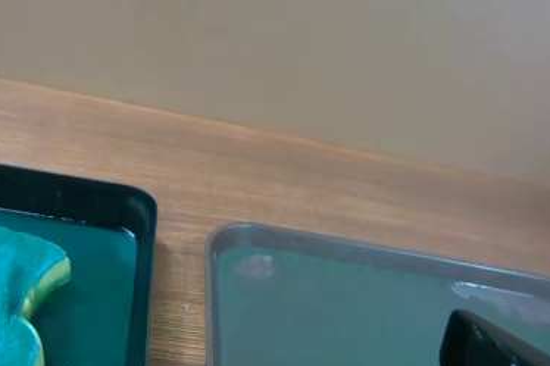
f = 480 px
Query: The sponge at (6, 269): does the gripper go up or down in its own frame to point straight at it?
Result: down
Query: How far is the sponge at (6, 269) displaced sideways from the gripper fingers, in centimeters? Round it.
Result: 12 cm left
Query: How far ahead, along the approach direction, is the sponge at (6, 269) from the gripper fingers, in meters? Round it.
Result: approx. 0.16 m
